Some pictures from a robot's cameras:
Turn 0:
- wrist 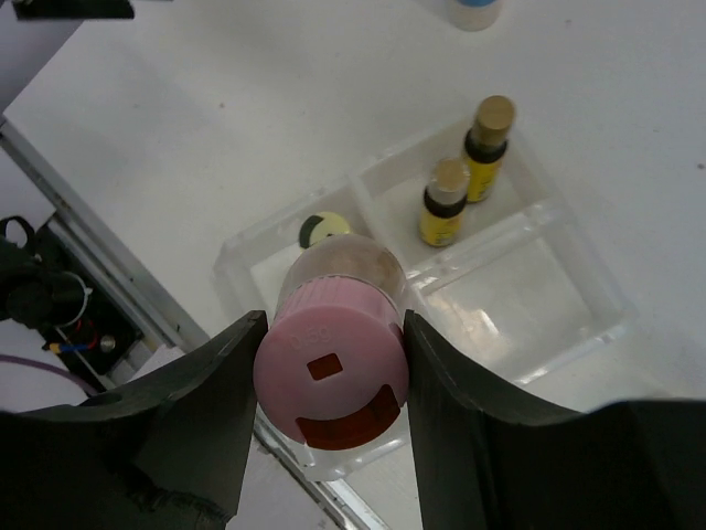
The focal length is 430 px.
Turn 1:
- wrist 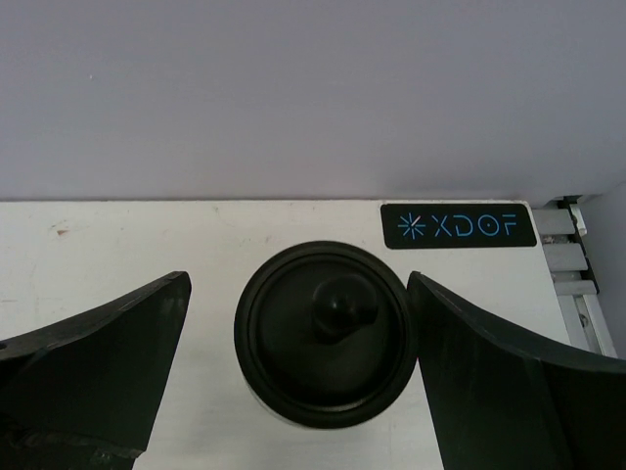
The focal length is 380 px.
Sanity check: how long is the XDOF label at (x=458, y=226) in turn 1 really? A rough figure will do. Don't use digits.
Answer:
Four inches.
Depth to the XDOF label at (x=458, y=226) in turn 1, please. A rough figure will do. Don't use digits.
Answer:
Eleven inches.
